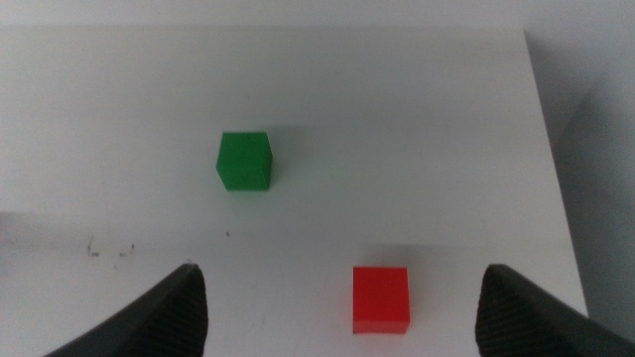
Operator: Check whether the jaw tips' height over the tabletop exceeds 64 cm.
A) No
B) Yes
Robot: A) No
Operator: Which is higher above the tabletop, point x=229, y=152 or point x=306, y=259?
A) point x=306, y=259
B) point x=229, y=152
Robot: B) point x=229, y=152
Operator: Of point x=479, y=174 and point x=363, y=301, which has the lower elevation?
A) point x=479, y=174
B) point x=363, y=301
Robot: A) point x=479, y=174
